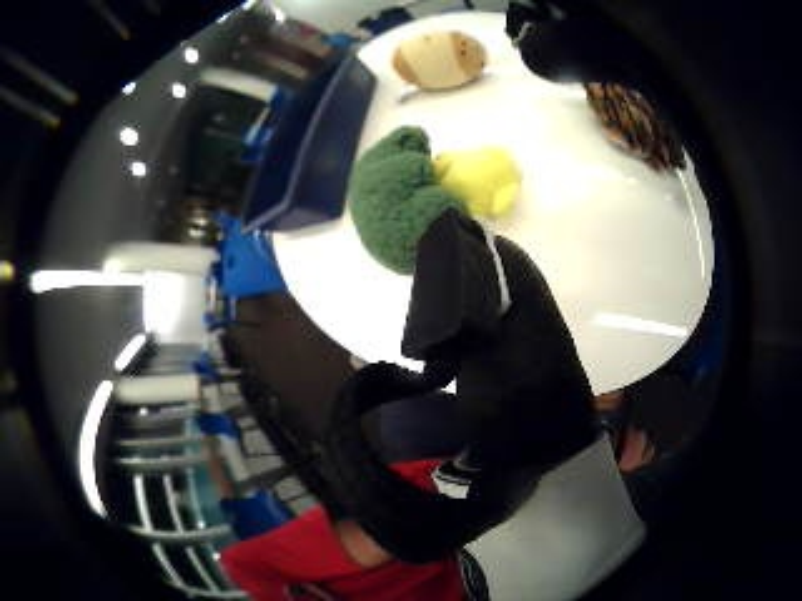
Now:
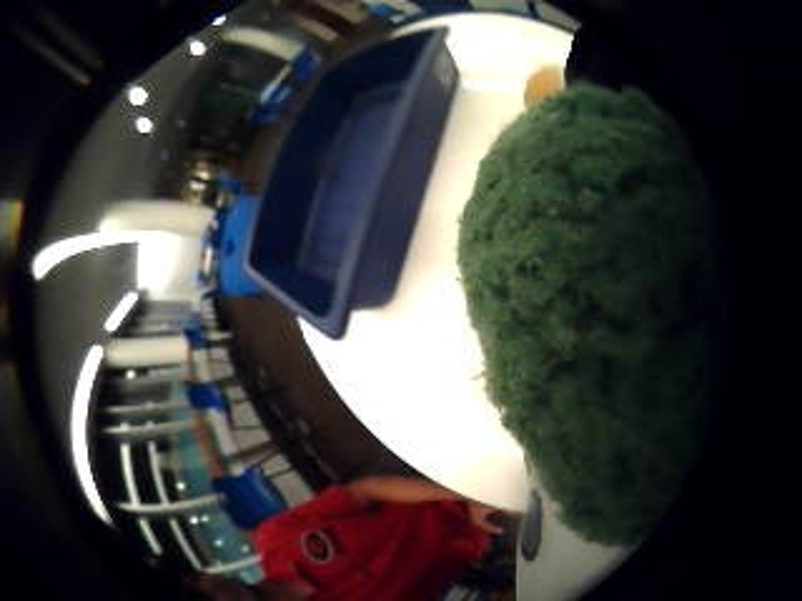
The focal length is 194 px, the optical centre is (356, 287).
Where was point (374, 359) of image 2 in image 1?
[335, 266]
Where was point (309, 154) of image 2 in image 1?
[282, 152]
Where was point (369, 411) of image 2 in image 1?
[338, 320]
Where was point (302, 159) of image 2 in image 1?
[277, 155]
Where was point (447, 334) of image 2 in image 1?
hidden
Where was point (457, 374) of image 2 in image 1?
hidden
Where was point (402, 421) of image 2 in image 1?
[364, 313]
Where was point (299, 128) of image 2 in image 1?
[274, 136]
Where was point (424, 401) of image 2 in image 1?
[377, 280]
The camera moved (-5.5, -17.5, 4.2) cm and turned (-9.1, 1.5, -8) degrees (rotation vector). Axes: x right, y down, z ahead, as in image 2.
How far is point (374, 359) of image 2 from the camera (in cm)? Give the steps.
In image 1: (335, 266)
Lens distortion: small
Corrected for the turn = (335, 266) rotated by (9.1, -1.5, 8) degrees = (335, 231)
Shift in y = 231 - 359 = -128 px
Pixels from centre = 231 - 287 = -56 px
Depth = (focal length × move down - pixels from centre × move ahead) / shift = (194 × (-17.5) - (-56) × 4.2) / (-128) = (-3395 - (-235.2)) / (-128) = -3159.8 / (-128) = 24.7 cm
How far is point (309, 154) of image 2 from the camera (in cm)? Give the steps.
In image 1: (282, 152)
Lens distortion: too large to triangulate
Estimated depth ≈ 27.8 cm
